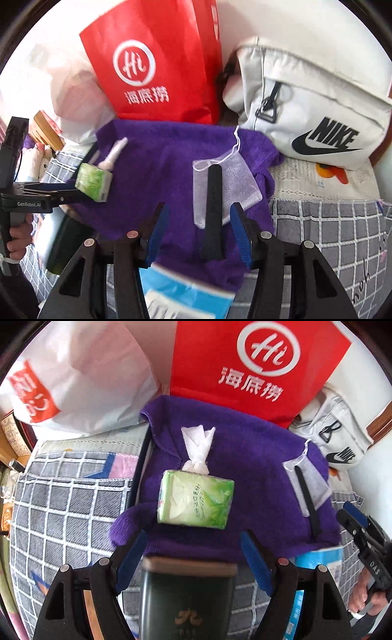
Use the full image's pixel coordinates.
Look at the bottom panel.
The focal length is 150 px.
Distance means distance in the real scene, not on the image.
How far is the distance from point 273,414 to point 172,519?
23.2 centimetres

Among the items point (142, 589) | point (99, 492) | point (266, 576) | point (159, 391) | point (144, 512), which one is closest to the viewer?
point (266, 576)

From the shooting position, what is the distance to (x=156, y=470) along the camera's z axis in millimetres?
176

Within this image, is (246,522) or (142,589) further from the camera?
(246,522)

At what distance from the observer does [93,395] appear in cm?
11.1

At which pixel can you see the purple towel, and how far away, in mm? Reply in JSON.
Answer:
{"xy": [254, 473], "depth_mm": 212}

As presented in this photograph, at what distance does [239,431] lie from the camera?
0.22m

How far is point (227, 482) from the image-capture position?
156 millimetres

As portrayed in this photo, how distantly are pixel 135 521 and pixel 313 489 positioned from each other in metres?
0.30

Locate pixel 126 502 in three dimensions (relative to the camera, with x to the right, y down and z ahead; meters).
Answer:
(-0.080, 0.012, 0.165)

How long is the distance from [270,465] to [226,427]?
0.10 meters

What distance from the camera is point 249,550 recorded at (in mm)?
91

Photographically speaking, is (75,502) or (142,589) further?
(75,502)

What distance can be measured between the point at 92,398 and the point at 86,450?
8.8 centimetres

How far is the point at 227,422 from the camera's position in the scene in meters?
0.21

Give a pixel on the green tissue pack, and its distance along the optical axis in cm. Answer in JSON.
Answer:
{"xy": [195, 503], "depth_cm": 14.2}

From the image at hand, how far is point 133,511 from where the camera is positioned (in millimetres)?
133

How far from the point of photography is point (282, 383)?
14.6 cm

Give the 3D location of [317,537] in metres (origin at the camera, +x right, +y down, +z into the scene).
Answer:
(0.219, 0.081, 0.190)
